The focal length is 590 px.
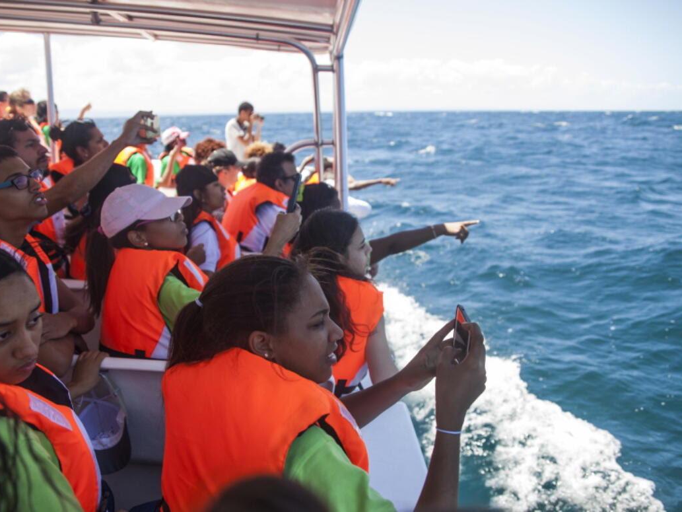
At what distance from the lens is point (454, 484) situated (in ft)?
4.50

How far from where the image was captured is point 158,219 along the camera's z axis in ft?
8.45

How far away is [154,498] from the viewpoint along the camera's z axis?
7.28ft

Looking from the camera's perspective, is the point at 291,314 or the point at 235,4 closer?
the point at 291,314

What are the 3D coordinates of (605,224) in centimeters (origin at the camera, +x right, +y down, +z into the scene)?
(616, -74, 1371)

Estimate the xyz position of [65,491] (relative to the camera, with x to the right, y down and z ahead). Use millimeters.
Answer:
(-557, 476, 1174)

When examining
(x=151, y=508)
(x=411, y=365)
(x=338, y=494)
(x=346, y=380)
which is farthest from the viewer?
(x=346, y=380)

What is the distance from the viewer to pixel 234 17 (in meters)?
3.47

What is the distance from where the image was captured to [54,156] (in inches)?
220

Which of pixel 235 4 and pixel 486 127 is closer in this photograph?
pixel 235 4

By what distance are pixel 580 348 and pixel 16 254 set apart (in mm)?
6767

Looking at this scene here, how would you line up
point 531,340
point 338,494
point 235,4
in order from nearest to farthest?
point 338,494 < point 235,4 < point 531,340

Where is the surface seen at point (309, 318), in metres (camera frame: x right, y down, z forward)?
(-0.08, 0.16, 1.51)

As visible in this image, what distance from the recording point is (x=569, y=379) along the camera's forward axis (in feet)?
21.4

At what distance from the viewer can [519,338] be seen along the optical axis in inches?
299

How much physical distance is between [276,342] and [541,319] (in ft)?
24.5

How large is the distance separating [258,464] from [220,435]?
12 cm

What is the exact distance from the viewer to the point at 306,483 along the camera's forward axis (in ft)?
3.70

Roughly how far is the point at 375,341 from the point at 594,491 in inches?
117

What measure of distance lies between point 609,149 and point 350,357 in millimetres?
33703

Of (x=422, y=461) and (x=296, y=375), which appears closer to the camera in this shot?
(x=296, y=375)

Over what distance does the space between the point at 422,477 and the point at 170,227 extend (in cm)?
150

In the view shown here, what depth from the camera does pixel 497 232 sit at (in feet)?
42.9
